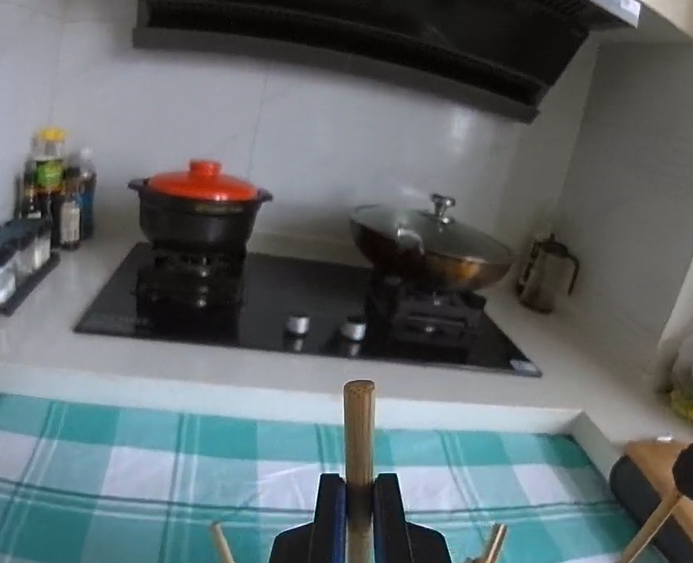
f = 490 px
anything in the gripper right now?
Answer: Yes, a wooden stick is held upright between the black fingers.
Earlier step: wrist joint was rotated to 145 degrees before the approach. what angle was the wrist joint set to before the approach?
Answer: 145 degrees
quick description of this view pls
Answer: A kitchen counter with a lidded pot and a covered wok on a black stove under a range hood, with a teal and white checked cloth in front.
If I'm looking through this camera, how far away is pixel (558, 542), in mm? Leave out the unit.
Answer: 487
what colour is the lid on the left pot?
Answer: Orange-red
